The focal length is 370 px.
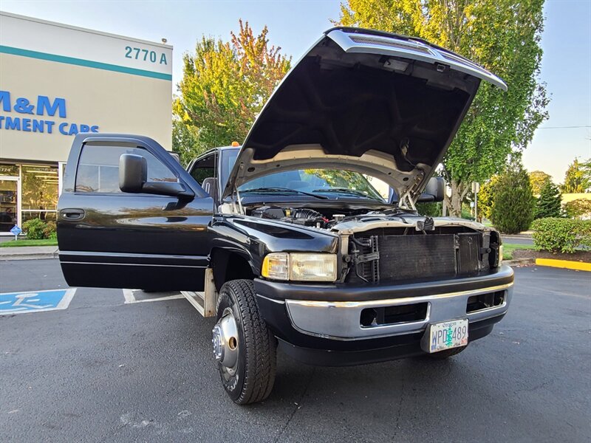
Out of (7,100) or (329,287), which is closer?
(329,287)

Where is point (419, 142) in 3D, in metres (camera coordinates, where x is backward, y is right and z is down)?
(-3.57, 1.20, -0.77)

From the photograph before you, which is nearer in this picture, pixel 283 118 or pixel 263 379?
pixel 263 379

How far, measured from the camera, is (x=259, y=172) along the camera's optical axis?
11.0ft

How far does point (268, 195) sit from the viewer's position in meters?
3.38

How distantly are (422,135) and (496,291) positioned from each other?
167 cm

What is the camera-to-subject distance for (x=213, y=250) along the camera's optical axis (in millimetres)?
3121

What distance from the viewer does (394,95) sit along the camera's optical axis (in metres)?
3.12

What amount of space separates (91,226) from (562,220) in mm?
11321

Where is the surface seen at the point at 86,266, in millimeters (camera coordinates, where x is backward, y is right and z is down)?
(-3377, -1900, 407)

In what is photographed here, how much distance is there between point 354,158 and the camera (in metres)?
3.75

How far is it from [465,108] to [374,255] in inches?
78.0

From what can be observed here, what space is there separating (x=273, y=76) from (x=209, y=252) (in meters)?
13.4

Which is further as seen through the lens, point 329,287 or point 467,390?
point 467,390

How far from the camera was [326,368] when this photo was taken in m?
3.16

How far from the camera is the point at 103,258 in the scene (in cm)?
338

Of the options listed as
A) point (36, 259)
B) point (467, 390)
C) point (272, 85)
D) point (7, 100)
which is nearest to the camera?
point (467, 390)

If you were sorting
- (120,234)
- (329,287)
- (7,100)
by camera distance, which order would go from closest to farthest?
1. (329,287)
2. (120,234)
3. (7,100)

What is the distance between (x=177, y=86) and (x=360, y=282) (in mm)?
20955

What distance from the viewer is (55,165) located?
44.2ft

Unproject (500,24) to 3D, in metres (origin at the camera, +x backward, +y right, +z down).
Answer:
(-12.70, 7.02, -6.74)

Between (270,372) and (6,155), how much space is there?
47.1ft

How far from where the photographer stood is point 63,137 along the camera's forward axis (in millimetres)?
13164
